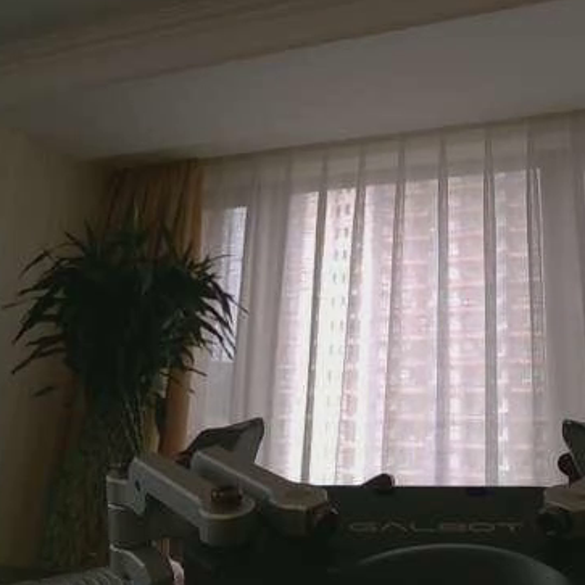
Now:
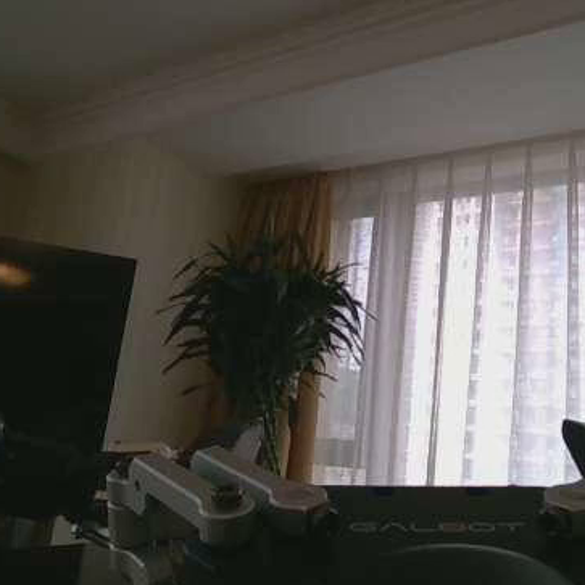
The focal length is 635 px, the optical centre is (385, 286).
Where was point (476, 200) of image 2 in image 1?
[350, 192]
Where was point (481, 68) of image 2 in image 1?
[353, 60]
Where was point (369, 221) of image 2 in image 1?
[242, 212]
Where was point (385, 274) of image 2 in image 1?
[259, 266]
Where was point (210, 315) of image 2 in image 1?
[66, 309]
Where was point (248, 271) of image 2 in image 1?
[110, 263]
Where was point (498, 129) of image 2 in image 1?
[372, 122]
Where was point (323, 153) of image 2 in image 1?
[192, 140]
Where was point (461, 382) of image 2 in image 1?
[337, 373]
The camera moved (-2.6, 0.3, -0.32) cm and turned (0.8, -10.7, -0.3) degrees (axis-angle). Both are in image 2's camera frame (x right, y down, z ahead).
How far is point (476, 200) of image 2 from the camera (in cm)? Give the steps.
Match in image 1: (350, 192)
Lens distortion: small
With the camera's turn undone = (350, 192) rotated by (-0.8, 10.7, 0.3) degrees = (470, 201)
Shift in x = 470 − 476 = -6 px, too small to triangulate
Estimated depth ≈ 283.7 cm
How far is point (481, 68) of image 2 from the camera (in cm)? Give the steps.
Match in image 1: (353, 60)
Lens distortion: small
With the camera's turn undone = (353, 60) rotated by (-0.8, 10.7, 0.3) degrees = (473, 68)
Shift in x = 473 − 481 = -8 px, too small to triangulate
Estimated depth ≈ 211.7 cm
